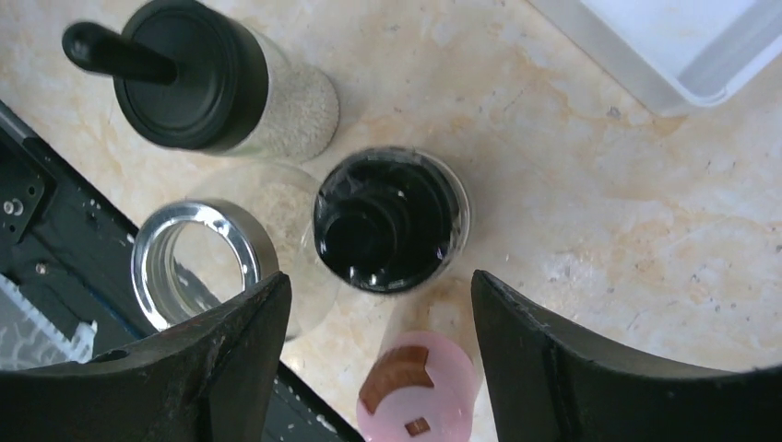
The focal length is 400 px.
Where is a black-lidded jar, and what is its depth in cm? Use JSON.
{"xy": [370, 215], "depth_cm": 11.5}
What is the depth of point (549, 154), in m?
0.23
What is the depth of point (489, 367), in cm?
12.4
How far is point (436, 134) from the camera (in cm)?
24.7
